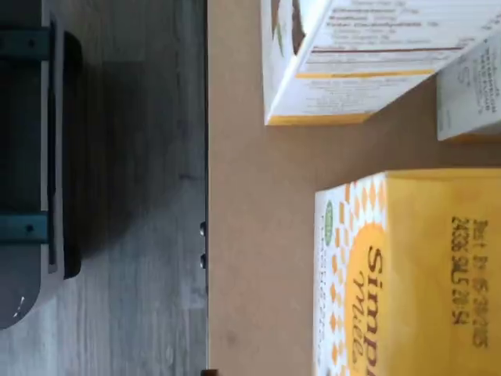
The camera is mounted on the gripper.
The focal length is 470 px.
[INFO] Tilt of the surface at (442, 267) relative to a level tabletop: 6°
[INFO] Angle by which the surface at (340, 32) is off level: 90°
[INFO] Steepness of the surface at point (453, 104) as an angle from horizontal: 90°
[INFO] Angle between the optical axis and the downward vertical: 4°
